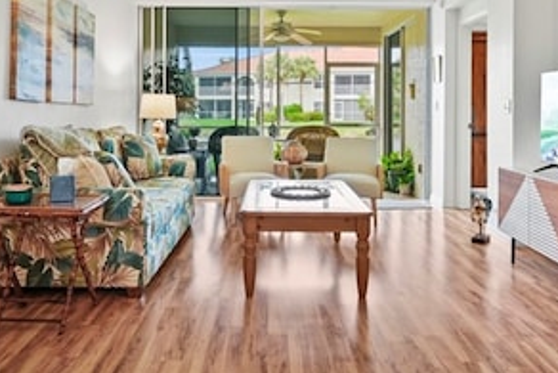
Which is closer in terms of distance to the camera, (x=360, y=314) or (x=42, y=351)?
(x=42, y=351)

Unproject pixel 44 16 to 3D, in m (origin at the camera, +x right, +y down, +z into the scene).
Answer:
(-1.75, -1.28, 4.23)

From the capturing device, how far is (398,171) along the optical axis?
8167mm

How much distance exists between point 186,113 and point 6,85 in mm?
3789

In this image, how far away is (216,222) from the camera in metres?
6.00

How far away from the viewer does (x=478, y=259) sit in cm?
465

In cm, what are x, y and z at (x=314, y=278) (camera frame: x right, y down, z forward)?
(24, 61, 406)

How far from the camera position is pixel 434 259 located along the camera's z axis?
15.2 ft

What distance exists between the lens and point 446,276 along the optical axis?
4155 mm

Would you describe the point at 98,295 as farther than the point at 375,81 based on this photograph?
No

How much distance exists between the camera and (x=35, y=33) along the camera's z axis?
405 cm

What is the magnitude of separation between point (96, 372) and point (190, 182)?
2996 mm

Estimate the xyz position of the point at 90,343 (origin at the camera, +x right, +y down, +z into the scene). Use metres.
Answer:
(-0.93, 0.76, 2.94)

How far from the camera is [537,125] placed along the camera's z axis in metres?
4.98

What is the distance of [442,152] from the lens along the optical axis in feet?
22.6

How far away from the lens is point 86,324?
319cm

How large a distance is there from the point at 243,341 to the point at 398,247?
2.37m

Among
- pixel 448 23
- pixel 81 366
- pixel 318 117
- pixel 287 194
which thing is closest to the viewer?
pixel 81 366

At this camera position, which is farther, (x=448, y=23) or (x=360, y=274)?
(x=448, y=23)

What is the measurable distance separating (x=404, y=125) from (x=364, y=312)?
5.51m

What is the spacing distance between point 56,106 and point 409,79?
16.8 ft

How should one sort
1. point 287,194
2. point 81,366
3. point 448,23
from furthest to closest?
point 448,23, point 287,194, point 81,366

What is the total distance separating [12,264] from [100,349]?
98cm
